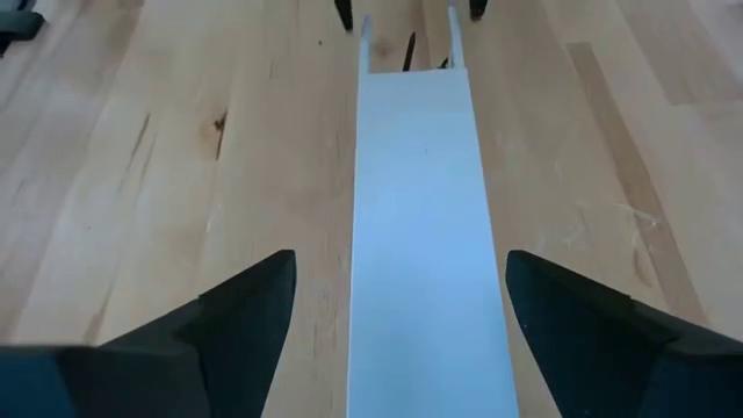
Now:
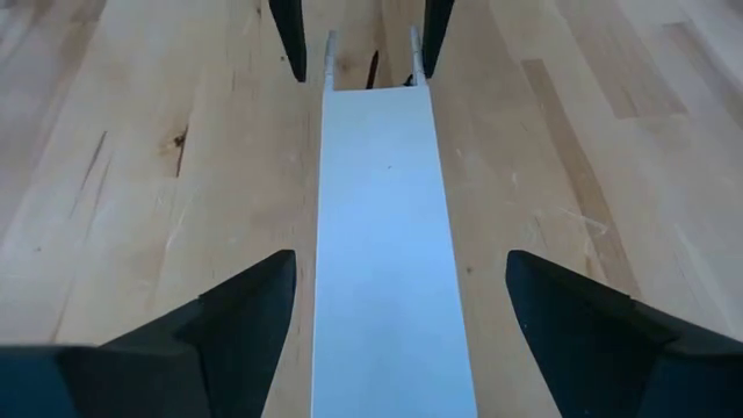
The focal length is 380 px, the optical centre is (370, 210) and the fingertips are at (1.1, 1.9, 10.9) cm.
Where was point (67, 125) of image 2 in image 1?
[114, 109]
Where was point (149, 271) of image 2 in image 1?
[189, 251]
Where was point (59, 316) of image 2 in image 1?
[107, 293]
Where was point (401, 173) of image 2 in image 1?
[437, 161]
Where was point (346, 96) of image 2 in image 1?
[382, 79]
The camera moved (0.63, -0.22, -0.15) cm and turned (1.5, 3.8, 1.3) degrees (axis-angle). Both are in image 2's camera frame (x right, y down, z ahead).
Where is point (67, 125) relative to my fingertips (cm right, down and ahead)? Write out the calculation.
Match in image 1: (114, 109)
Lens distortion: small
Corrected for the turn = (114, 109) rotated by (-1.5, -3.8, -1.3) degrees = (75, 121)
Parallax in x = 75 - 67 = 8 px, too small to triangulate
Depth ≈ 24.1 cm
Right of the camera ≈ -19.5 cm
Down from the camera ≈ -5.4 cm
Offset = (right, down, depth) - fingertips = (-19.5, -5.4, 24.1) - (1.1, 1.9, 10.9) = (-20.6, -7.3, 13.2) cm
Between the fingers? no
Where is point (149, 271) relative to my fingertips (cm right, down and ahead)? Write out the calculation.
Match in image 1: (189, 251)
Lens distortion: small, but there's too little parallax to triangulate reliably
Depth ≈ 19.1 cm
Right of the camera = (x - centre x) * depth / focal length = (149 - 370) * 19.1 / 380 = -11.1 cm
Down from the camera = (y - centre y) * depth / focal length = (271 - 210) * 19.1 / 380 = 3.1 cm
Offset = (right, down, depth) - fingertips = (-11.1, 3.1, 19.1) - (1.1, 1.9, 10.9) = (-12.2, 1.2, 8.2) cm
Between the fingers? no
